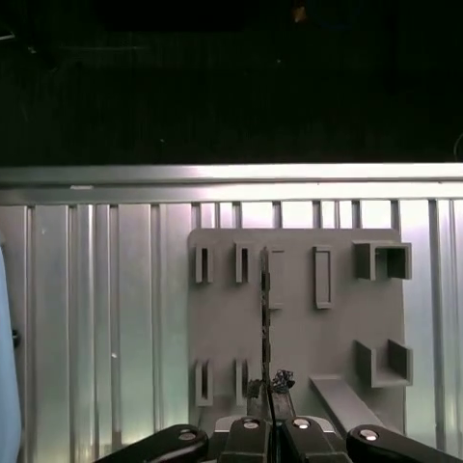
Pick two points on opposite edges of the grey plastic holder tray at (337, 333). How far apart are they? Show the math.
Actual span ~ 20.8 cm
Edges: (189, 331), (403, 330)
Span in the image = sqrt((403 - 189)**2 + (331 - 330)**2) = 214 px
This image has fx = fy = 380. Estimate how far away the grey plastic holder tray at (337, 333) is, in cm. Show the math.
Depth = focal length * actual span / span in the image = 380 * 20.8 / 214 = 36.9 cm
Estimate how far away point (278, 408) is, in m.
0.13
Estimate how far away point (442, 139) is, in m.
1.22
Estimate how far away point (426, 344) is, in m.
0.38
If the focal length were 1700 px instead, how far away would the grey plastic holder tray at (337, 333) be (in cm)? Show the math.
Depth = focal length * actual span / span in the image = 1700 * 20.8 / 214 = 165.2 cm
